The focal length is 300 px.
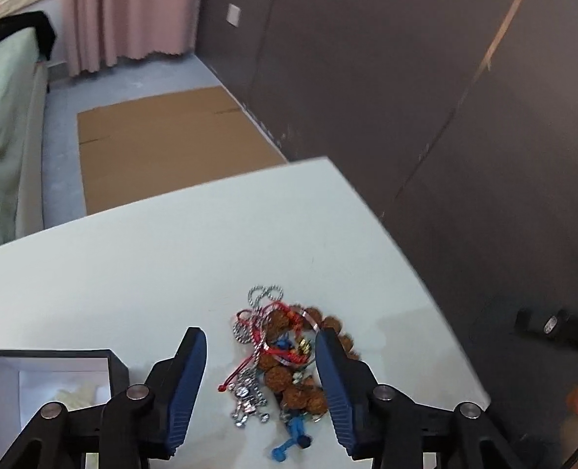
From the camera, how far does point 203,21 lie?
4.133 feet

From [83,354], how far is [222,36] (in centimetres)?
145.1

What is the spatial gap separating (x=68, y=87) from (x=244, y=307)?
5.096 feet

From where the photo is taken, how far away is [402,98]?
617 millimetres

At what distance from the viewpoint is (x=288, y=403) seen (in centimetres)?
18.6

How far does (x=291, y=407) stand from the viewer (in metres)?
0.185

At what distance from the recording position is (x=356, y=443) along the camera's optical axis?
0.060m

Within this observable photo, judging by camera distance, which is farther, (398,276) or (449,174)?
(449,174)

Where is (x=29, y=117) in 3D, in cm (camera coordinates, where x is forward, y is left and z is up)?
(56.4, 71.0, 35.4)

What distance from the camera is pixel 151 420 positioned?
0.063 m

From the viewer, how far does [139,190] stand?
0.831 m

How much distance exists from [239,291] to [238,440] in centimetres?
12.6

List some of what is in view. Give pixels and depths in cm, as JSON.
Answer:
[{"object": "white worktop", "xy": [158, 269], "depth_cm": 24.5}, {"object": "open black jewelry box", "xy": [12, 367], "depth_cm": 13.3}]

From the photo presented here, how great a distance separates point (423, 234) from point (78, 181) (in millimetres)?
1020

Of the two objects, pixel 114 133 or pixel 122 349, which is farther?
pixel 114 133

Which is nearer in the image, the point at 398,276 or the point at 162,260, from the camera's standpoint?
the point at 162,260

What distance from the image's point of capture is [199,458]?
0.541 ft

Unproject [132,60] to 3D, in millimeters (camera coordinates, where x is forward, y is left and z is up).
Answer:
(1321, 838, 1000)
